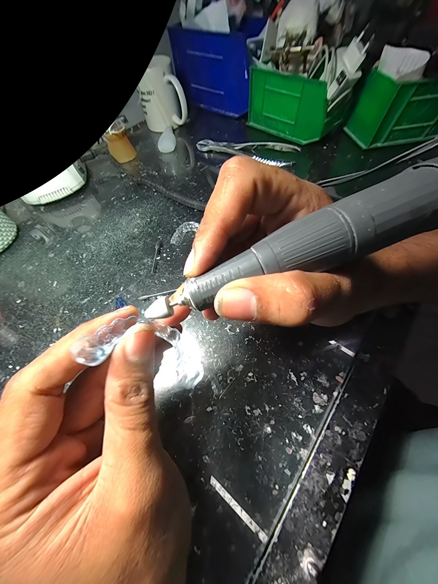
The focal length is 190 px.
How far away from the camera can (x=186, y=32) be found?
1.273 ft

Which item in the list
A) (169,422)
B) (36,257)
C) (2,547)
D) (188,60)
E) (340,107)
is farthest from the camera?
(188,60)

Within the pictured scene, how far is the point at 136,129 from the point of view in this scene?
45.4 centimetres

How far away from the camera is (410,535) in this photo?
18.7 cm

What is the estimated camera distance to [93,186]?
1.147 feet

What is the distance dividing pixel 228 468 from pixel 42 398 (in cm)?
14.8

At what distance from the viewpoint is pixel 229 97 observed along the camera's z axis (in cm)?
42.4

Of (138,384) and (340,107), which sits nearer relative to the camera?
(138,384)

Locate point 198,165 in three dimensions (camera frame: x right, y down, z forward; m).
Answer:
(-0.038, -0.236, 0.361)

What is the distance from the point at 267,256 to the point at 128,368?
0.08 metres

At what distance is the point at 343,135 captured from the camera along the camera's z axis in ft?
1.25

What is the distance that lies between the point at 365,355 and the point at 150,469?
20.4 centimetres

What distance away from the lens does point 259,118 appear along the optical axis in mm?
396

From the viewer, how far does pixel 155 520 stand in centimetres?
7.4

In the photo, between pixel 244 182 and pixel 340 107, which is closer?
pixel 244 182

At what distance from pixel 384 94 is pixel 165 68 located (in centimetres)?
37.6

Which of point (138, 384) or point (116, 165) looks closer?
point (138, 384)

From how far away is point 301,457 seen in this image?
0.16 metres

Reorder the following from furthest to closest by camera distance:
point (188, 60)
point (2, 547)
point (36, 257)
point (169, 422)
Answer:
1. point (188, 60)
2. point (36, 257)
3. point (169, 422)
4. point (2, 547)

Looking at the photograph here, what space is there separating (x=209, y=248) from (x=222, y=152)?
38.4cm

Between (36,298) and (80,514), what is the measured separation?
0.846ft

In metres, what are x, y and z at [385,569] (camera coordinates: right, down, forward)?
(0.165, 0.274, 0.191)

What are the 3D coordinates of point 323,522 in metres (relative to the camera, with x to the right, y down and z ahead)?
(0.074, 0.165, 0.138)
